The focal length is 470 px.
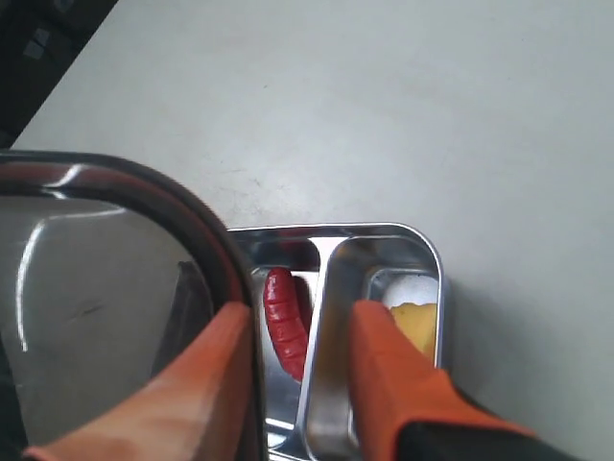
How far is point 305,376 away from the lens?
30.7 centimetres

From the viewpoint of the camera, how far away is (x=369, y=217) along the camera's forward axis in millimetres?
383

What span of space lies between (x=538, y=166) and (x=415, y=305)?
0.127 metres

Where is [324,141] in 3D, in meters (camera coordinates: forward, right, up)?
(0.440, 0.018, 0.082)

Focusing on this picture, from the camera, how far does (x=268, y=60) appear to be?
535mm

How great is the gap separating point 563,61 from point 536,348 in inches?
8.04

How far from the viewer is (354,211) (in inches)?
15.50

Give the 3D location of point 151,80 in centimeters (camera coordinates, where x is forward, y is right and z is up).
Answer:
(67.5, -22.1, 21.4)

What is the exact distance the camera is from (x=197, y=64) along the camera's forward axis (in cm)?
61.9

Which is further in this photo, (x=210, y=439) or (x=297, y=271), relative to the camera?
(x=297, y=271)

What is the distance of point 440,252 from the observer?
339 millimetres

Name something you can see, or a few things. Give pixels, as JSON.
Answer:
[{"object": "lid", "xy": [95, 279]}]

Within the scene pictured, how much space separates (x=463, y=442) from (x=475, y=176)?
0.306 metres

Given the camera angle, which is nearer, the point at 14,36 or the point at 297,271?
the point at 297,271

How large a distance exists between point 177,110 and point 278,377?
1.250 feet

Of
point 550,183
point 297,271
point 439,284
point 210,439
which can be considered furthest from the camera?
point 297,271

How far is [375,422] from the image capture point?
91 mm

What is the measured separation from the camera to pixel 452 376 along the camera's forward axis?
1.006 feet
